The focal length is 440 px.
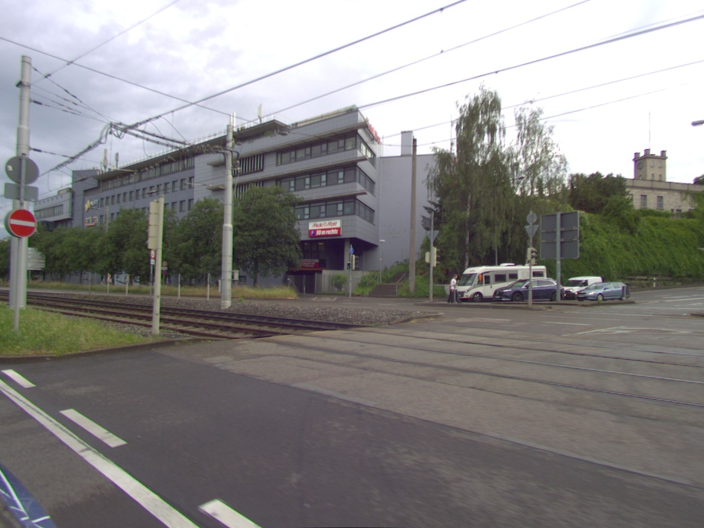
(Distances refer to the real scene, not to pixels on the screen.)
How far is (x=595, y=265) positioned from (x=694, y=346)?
4093cm

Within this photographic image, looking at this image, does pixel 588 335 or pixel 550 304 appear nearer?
pixel 588 335

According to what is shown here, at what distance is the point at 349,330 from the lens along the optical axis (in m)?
14.2

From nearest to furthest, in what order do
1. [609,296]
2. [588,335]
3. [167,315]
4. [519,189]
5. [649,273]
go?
[588,335]
[167,315]
[609,296]
[519,189]
[649,273]

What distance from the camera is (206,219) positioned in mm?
45697

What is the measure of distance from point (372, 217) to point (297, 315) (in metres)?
41.9

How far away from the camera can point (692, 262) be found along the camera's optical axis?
53.5m

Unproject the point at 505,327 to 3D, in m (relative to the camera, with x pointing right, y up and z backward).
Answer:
(4.80, -1.92, -13.71)

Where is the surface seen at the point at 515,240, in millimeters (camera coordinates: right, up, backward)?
(14617, 2012, -39229)

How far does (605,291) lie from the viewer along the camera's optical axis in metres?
32.0

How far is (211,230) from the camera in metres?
46.0

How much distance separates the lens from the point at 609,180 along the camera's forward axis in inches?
2354

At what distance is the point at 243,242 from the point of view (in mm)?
40230

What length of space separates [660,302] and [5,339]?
38147 millimetres

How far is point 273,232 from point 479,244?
18.4 meters

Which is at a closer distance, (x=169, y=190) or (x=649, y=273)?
(x=649, y=273)

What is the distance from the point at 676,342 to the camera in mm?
10202

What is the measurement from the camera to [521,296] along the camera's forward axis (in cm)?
2933

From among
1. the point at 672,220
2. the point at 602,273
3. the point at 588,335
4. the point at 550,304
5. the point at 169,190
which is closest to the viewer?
the point at 588,335

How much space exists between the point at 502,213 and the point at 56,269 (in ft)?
224

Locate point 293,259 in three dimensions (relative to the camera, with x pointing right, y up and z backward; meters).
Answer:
(-5.46, 0.39, -40.64)

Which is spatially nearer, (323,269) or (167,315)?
(167,315)

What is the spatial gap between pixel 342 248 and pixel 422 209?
11722 millimetres
